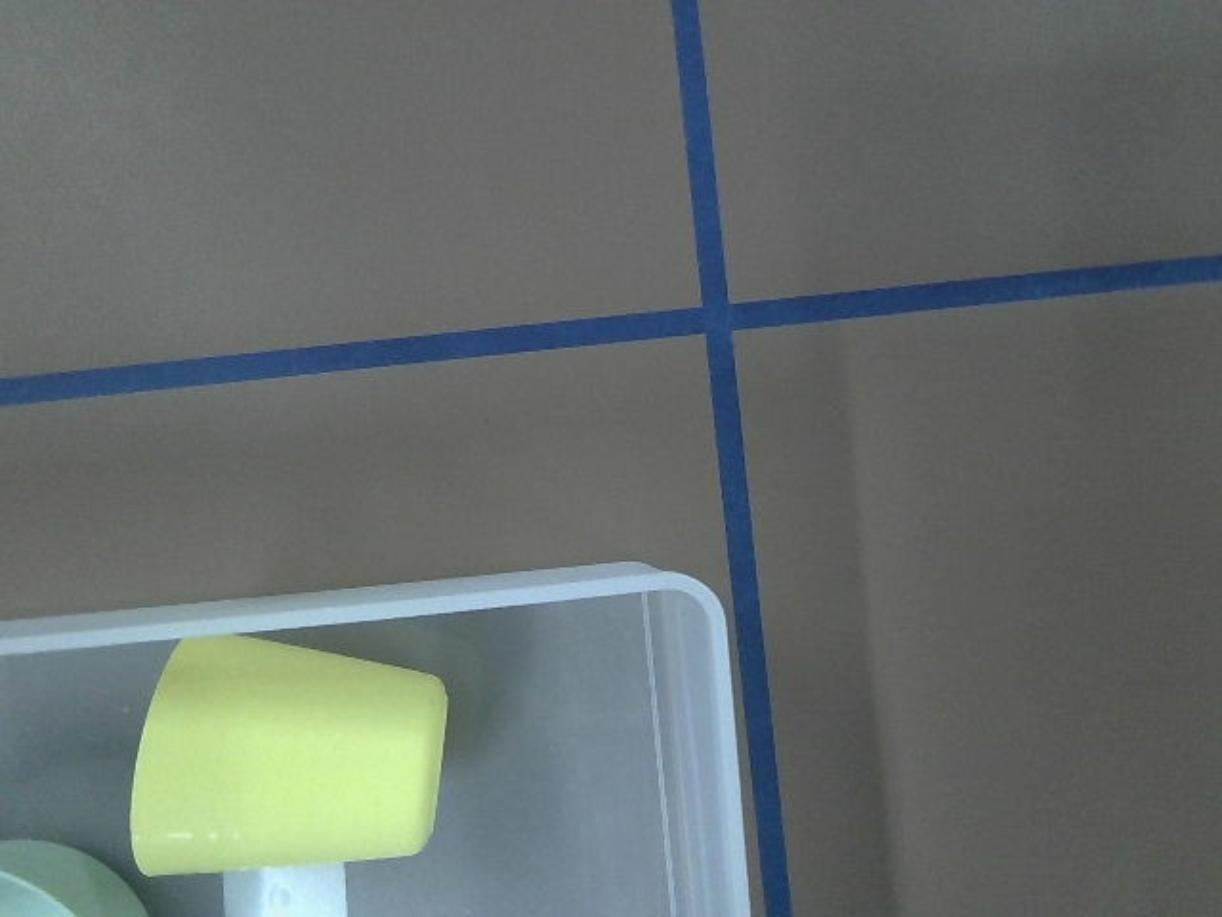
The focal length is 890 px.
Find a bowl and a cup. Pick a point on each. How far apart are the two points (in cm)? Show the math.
Bowl: pixel (33, 885), depth ≈ 30.0 cm
Cup: pixel (285, 780), depth ≈ 26.5 cm
Offset across the image ≈ 11.1 cm
Depth offset = 30.0 - 26.5 = 3.5 cm
Distance = √(offset across the image² + depth offset²) = √(11.1² + 3.5²) = 11.6 cm
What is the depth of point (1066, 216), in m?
0.331
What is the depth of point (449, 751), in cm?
32.7
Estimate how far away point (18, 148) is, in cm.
32.3
